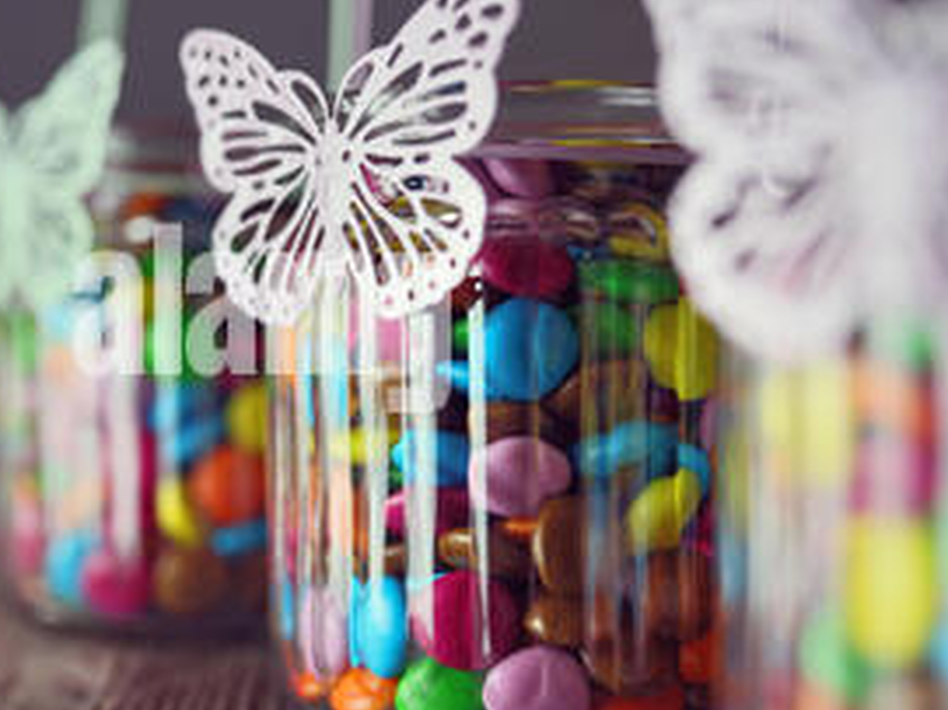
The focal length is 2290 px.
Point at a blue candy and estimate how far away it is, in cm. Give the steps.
Location: (529, 348)
Edges: (508, 396), (547, 306)
Size in the image = sqrt((547 - 508)**2 + (396 - 306)**2) = 98 px
Actual size ~ 1.3 cm
Depth = focal length * actual size / size in the image = 2290 * 1.3 / 98 = 30.4 cm
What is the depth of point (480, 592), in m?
0.30
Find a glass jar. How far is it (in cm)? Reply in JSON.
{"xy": [508, 470], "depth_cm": 30.2}
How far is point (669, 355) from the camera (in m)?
0.31
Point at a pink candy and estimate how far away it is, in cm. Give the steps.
Location: (536, 694)
Edges: (484, 701), (589, 690)
Size in the image = sqrt((589 - 484)**2 + (701 - 690)**2) = 106 px
Actual size ~ 1.4 cm
Depth = focal length * actual size / size in the image = 2290 * 1.4 / 106 = 30.2 cm
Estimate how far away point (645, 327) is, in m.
0.31
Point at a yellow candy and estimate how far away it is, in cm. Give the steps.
Location: (890, 589)
Edges: (886, 519), (893, 666)
Size in the image = sqrt((893 - 886)**2 + (666 - 519)**2) = 147 px
Actual size ~ 1.7 cm
Depth = focal length * actual size / size in the image = 2290 * 1.7 / 147 = 26.5 cm
